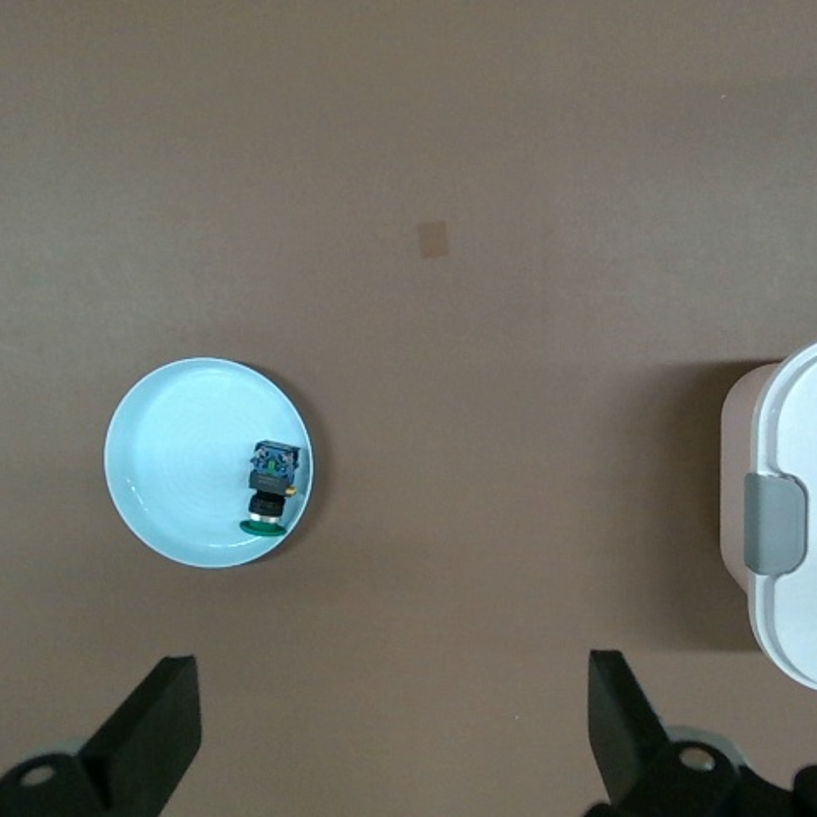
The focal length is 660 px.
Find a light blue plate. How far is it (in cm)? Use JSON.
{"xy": [171, 468], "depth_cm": 58.7}
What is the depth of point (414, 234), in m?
0.559
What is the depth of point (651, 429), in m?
0.564
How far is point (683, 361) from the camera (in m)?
0.557
